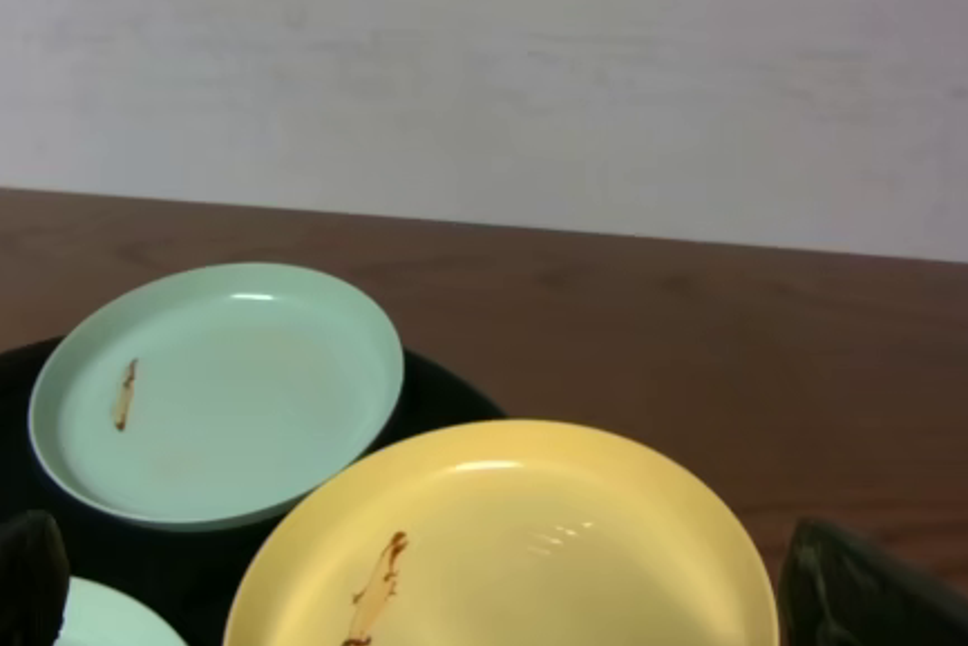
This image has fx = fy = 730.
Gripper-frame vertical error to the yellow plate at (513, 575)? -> 0.140m down.
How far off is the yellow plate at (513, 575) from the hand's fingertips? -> Around 0.204m.
